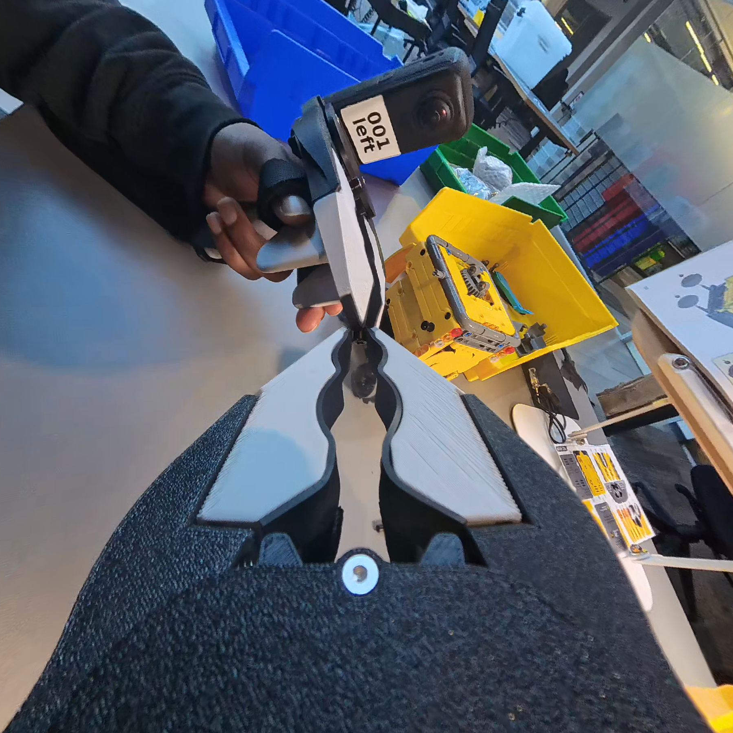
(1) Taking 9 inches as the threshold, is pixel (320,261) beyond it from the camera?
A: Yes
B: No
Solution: B
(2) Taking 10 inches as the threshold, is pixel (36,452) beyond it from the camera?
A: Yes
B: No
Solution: B
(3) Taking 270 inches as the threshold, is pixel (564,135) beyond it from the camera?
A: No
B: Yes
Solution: A
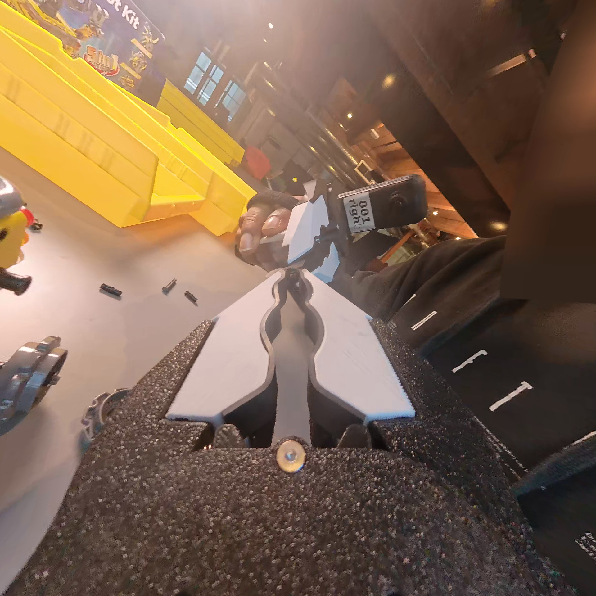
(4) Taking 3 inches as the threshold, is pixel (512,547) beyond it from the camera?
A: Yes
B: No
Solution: B
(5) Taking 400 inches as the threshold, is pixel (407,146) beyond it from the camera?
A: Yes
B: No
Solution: B
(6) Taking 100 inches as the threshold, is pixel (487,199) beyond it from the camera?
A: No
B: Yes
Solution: B
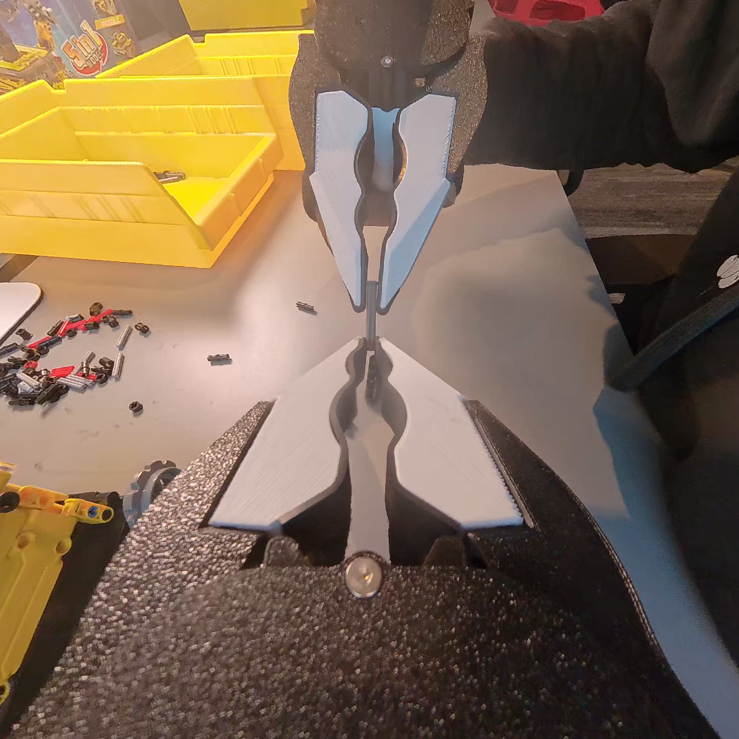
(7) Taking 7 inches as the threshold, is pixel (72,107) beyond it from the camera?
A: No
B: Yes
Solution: B
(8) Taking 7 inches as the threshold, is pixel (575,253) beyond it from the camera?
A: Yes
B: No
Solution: A
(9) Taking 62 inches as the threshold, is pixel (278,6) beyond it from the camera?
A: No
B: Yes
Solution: A
